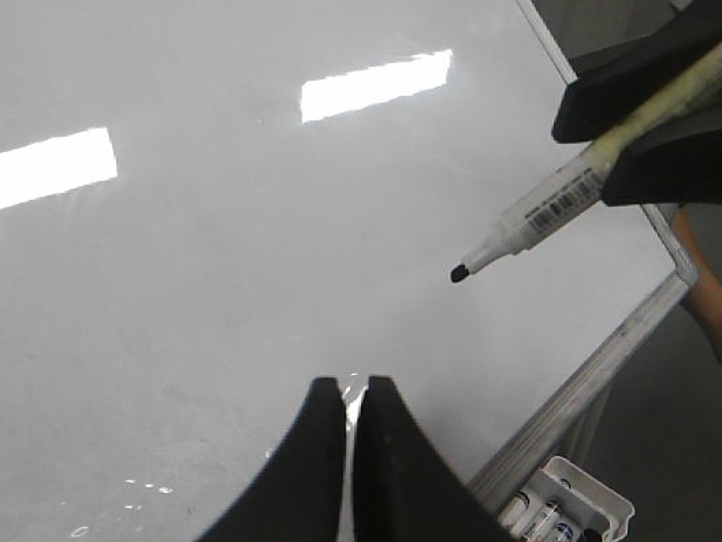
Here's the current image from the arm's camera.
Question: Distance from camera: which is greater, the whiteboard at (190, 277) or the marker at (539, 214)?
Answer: The whiteboard.

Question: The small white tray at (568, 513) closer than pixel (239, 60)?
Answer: No.

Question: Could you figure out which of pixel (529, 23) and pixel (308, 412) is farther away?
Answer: Pixel (529, 23).

